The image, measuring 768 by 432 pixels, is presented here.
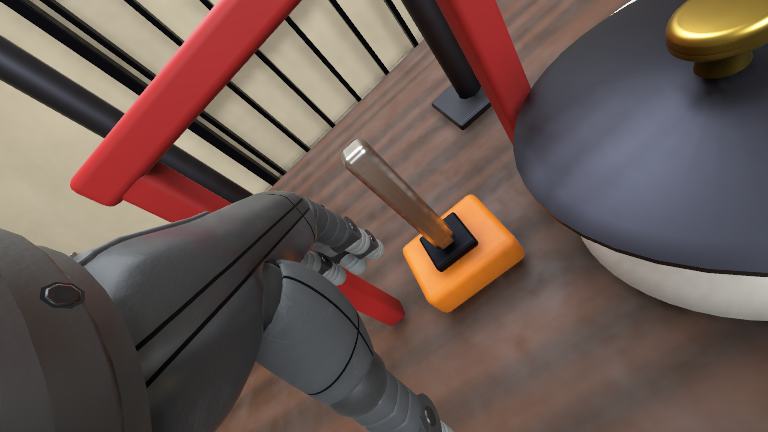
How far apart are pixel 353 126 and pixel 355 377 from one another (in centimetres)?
62.8

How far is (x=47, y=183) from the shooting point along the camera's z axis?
1.565m

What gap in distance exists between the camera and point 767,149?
0.120 metres

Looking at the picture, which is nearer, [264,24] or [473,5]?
[264,24]

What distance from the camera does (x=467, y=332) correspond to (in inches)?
11.77

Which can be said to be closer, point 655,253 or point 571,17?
point 655,253

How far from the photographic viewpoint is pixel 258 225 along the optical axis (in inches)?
3.24

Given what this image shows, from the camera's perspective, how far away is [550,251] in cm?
29.0

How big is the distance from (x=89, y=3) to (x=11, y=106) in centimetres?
57.8

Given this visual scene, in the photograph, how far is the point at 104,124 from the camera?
1.110 feet

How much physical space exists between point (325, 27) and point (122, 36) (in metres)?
0.851

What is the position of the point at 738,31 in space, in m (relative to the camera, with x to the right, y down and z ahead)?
(0.129, -0.067, 0.116)

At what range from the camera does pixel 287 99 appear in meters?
1.674

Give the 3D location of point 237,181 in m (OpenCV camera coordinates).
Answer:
(-0.857, -0.202, 1.859)

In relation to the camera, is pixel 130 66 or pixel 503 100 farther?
pixel 130 66

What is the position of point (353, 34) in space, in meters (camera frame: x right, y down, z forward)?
(-0.152, -0.907, 1.587)

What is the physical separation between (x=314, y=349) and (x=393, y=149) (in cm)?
47.8

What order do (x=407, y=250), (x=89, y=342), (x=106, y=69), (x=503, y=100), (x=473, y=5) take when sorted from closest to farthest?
(x=89, y=342), (x=473, y=5), (x=503, y=100), (x=407, y=250), (x=106, y=69)

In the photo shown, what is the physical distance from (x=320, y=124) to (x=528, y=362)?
5.724ft

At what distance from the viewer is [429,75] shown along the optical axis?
1.904ft

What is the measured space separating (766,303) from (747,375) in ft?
0.158

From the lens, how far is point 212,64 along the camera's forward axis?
15.4 centimetres

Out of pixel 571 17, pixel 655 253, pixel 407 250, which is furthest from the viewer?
pixel 571 17
